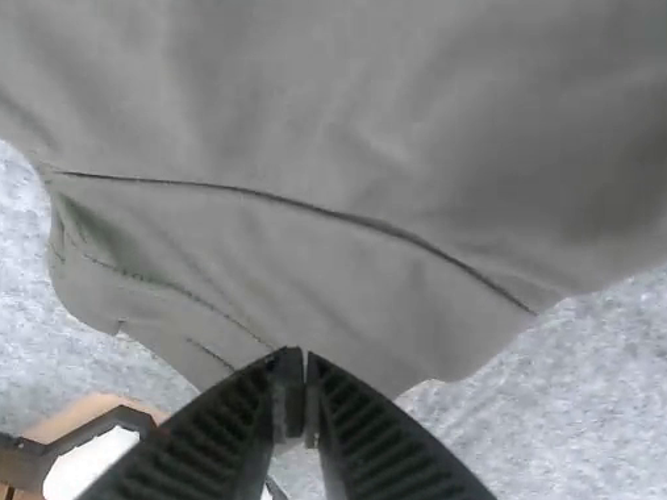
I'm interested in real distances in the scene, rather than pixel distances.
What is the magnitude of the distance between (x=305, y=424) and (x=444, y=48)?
0.295 feet

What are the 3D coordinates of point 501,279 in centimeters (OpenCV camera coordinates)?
(5.0, 0.9, 17.3)

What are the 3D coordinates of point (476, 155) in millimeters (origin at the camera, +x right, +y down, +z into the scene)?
(37, -24, 152)

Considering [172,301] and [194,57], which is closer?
[194,57]

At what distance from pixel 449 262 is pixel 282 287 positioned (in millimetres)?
53

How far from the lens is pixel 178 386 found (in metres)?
0.228

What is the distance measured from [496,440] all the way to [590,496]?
50 mm

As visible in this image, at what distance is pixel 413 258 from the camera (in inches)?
6.85

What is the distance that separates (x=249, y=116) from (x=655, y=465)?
0.188 metres

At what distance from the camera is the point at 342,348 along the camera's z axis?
201mm

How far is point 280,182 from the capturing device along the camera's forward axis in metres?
0.166

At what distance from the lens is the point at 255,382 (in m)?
0.122

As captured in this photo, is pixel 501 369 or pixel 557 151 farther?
pixel 501 369

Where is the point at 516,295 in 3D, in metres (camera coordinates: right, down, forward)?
(0.055, 0.014, 0.176)

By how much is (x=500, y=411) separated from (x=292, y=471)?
0.091m

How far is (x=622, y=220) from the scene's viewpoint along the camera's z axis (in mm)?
156

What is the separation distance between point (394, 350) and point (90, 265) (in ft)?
0.342

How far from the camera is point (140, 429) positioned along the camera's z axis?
24.6 cm

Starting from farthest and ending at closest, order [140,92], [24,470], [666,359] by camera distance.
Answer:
[24,470], [666,359], [140,92]

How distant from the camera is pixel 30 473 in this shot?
0.279 meters

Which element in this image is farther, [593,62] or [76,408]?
[76,408]

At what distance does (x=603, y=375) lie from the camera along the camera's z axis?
0.623 ft

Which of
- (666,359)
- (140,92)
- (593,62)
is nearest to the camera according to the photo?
(593,62)
